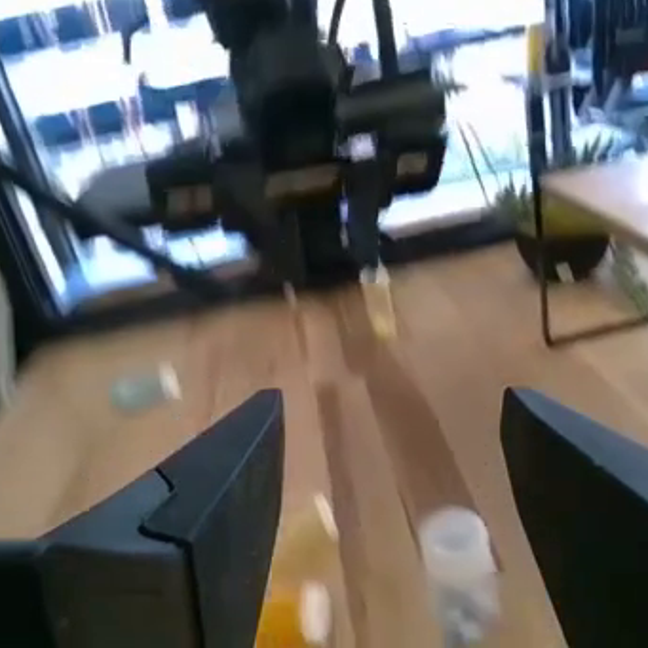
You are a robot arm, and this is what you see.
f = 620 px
Ignore everything else; how wide is the white cap at (453, 533)?
about 32 millimeters
